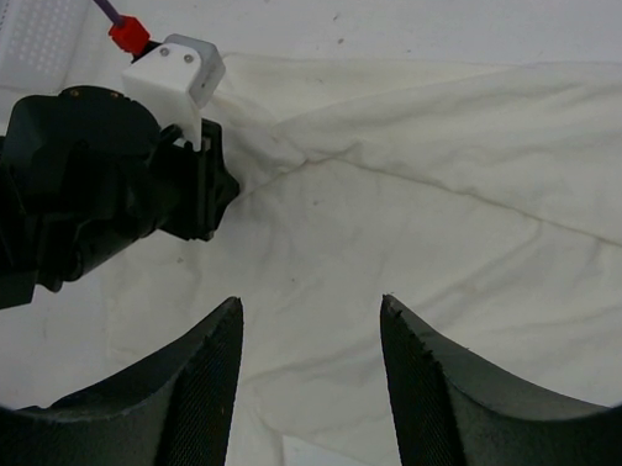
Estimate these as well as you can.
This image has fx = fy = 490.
What's the 3D distance pixel column 416, row 5 to pixel column 441, row 307?
(A) 14.6cm (B) 27.2cm
(B) 27.2cm
Length of the straight line joining pixel column 47, row 216 and pixel column 307, row 204?
(A) 14.7cm (B) 37.7cm (C) 23.5cm
(C) 23.5cm
Depth to pixel column 307, row 204, please.
(A) 96.2cm (B) 434.1cm (C) 204.3cm (D) 45.3cm
(D) 45.3cm
Does pixel column 332, row 434 appear closer to the camera than pixel column 47, row 216 in this picture?
(A) Yes (B) No
(B) No
How much distance separates the camera from pixel column 548, row 221?
(A) 36.1cm (B) 18.7cm
(A) 36.1cm
Can you tell if pixel column 416, row 5 is more than 70cm away from the camera?
(A) No (B) Yes
(A) No
What's the depth of pixel column 441, row 307 in this frame?
(A) 38.9cm (B) 83.1cm
(A) 38.9cm
